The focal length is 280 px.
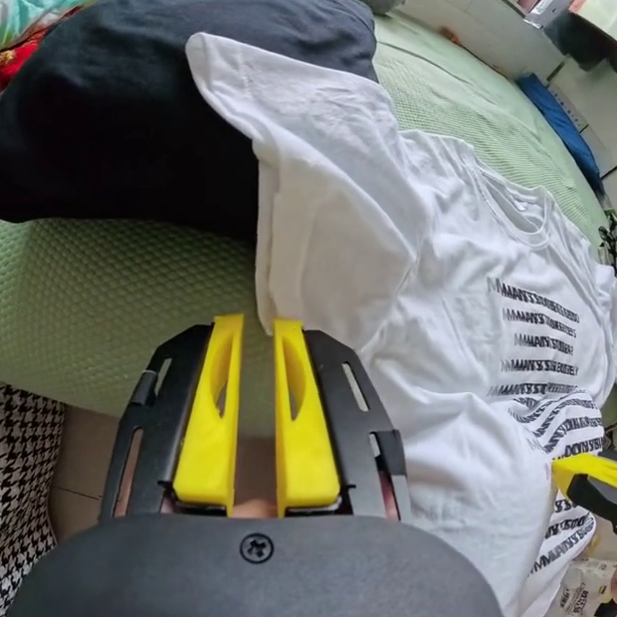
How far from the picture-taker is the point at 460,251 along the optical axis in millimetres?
295

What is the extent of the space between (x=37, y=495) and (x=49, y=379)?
1.724 feet

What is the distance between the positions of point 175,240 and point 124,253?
0.042m

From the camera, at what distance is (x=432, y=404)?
24.3 cm

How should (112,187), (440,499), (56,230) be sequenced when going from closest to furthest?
(112,187)
(56,230)
(440,499)

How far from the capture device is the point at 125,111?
0.365ft

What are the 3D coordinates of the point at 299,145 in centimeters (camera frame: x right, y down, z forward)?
(-0.3, -9.1, 14.4)

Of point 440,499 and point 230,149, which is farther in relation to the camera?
point 440,499

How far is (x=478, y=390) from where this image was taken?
10.65 inches

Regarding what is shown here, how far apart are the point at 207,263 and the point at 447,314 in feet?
0.771

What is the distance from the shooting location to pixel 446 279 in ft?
0.917

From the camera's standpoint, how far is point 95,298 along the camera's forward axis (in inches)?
6.88

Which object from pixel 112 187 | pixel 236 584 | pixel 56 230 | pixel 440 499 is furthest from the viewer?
pixel 440 499

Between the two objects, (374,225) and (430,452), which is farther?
(430,452)

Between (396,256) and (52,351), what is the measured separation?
11.50 inches

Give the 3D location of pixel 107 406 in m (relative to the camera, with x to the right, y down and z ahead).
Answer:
(-0.179, 0.087, 0.197)

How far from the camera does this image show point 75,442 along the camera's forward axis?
19.37 inches

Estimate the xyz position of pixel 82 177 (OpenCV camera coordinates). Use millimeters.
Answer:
(-126, -81, 117)

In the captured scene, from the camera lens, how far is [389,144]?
8.62 inches

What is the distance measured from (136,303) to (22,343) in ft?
0.398

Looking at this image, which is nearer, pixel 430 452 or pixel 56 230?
pixel 56 230

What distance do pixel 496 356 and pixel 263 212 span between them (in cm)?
29.4

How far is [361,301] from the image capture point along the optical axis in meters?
0.215
